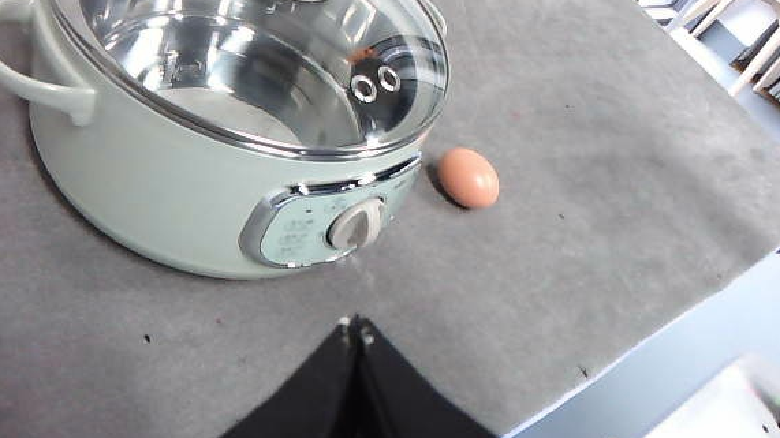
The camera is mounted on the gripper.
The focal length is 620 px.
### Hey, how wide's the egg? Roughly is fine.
58 millimetres.

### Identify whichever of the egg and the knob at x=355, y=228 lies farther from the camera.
The egg.

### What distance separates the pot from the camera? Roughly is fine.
485 millimetres.

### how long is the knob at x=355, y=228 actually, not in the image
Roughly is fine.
36 millimetres.

